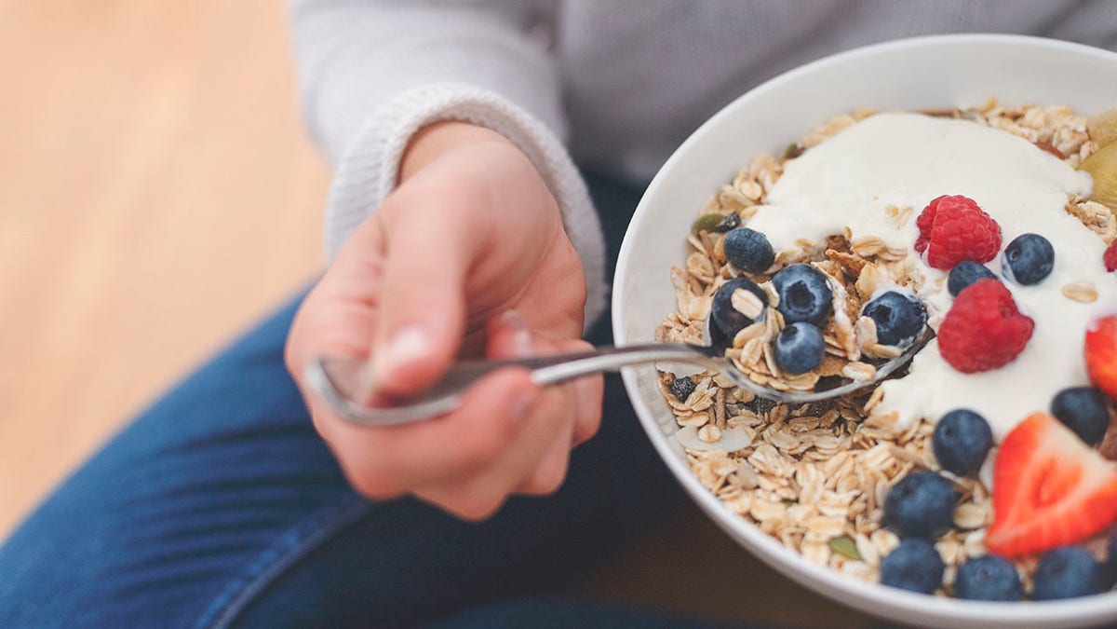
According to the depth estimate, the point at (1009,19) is seventeen inches from the camera.
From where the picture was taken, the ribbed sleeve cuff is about seventeen inches away.
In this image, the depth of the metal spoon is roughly thirteen inches.
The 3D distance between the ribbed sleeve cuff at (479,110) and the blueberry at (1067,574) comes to nine inches.
